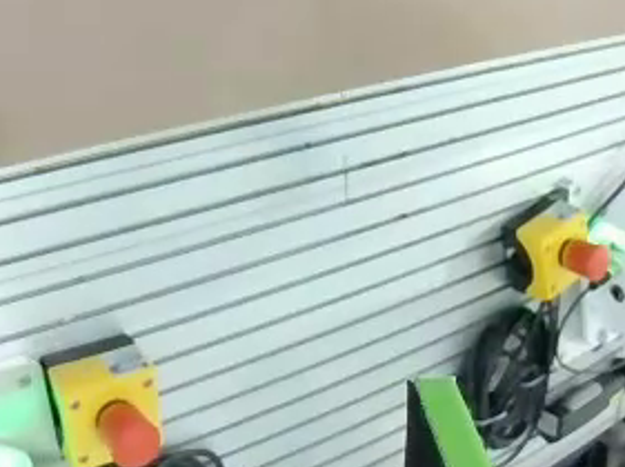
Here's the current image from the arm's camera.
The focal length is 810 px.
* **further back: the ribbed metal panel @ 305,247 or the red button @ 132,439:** The ribbed metal panel.
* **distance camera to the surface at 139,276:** 61.3 centimetres.
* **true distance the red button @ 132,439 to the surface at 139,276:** 13.3 centimetres.
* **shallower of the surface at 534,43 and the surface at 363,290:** The surface at 534,43.
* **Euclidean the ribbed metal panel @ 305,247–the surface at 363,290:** 8.8 centimetres.
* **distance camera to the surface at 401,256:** 76.7 centimetres.
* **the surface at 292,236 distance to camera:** 68.5 centimetres.
